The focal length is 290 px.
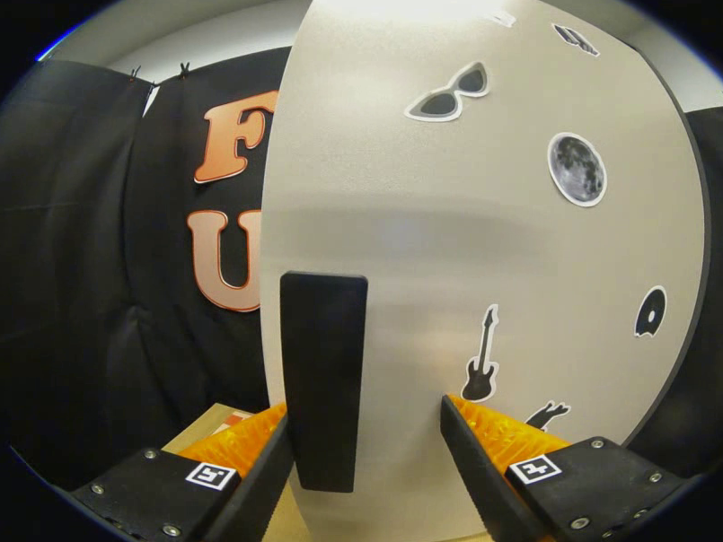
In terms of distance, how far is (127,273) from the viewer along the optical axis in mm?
693

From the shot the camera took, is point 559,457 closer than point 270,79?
Yes

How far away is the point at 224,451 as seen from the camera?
0.275 ft

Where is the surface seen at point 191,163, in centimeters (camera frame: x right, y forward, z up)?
(-48.4, 68.8, 35.6)

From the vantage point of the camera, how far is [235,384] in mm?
730

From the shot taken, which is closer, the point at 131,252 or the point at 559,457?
the point at 559,457

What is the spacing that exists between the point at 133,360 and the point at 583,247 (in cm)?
105.0

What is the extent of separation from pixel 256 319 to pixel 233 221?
283 millimetres

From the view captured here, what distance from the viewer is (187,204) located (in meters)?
0.696

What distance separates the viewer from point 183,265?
2.350 ft

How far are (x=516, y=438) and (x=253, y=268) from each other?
0.663m

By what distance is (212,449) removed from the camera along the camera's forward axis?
0.084 meters

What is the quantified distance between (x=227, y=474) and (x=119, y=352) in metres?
0.929

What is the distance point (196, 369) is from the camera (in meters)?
0.761

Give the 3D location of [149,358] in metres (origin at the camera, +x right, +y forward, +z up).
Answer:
(-0.672, 0.713, -0.308)

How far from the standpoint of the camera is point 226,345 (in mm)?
718
